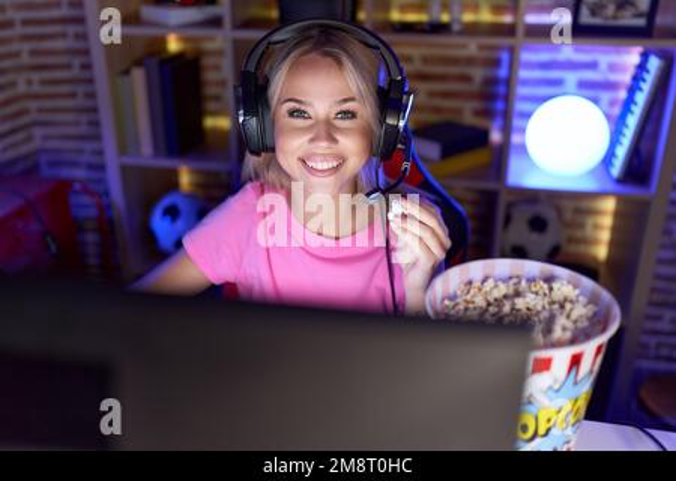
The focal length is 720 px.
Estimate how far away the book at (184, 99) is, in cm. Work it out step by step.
Edge pixels: (178, 54), (185, 153)
Real size ≈ 33.1 cm
Size in the image = √((185 − 178)² + (153 − 54)²) = 99 px
Distance from the camera = focal length × real size / size in the image = 720 × 33.1 / 99 = 240.7 cm
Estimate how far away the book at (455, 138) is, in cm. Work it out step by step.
Edge pixels: (415, 145), (489, 132)
Real size ≈ 23.8 cm
Size in the image = √((489 − 415)² + (145 − 132)²) = 75 px
Distance from the camera = focal length × real size / size in the image = 720 × 23.8 / 75 = 228.5 cm
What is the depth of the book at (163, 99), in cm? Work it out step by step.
Edge pixels: (160, 55), (162, 156)
Real size ≈ 32.5 cm
Size in the image = √((162 − 160)² + (156 − 55)²) = 101 px
Distance from the camera = focal length × real size / size in the image = 720 × 32.5 / 101 = 231.7 cm
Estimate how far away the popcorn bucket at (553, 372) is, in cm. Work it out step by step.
Edge pixels: (426, 310), (621, 311)
Real size ≈ 19.3 cm
Size in the image = √((621 − 426)² + (311 − 310)²) = 195 px
Distance from the camera = focal length × real size / size in the image = 720 × 19.3 / 195 = 71.3 cm
